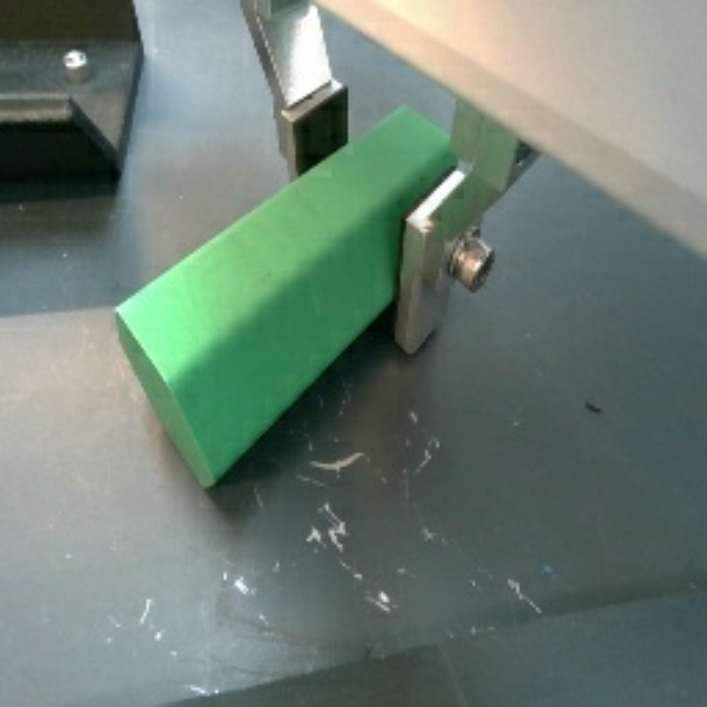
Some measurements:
depth of the surface at [481, 559]
(a) 35 mm
(b) 62 mm
(c) 20 mm
(d) 111 mm
-> (d) 111 mm
between the surface at [318, 153] and the surface at [128, 678] which is further from camera
(a) the surface at [318, 153]
(b) the surface at [128, 678]
-> (a) the surface at [318, 153]
distance from camera to the surface at [399, 316]?
(a) 29 mm
(b) 137 mm
(c) 300 mm
(d) 63 mm
-> (b) 137 mm
What is the distance between the camera and the surface at [368, 92]?
(a) 215 mm
(b) 367 mm
-> (a) 215 mm
Report the depth value at the surface at [349, 396].
(a) 605 mm
(b) 282 mm
(c) 1297 mm
(d) 131 mm
-> (d) 131 mm
What's the z-distance of the surface at [614, 330] from the camera?
(a) 152 mm
(b) 97 mm
(c) 238 mm
-> (a) 152 mm
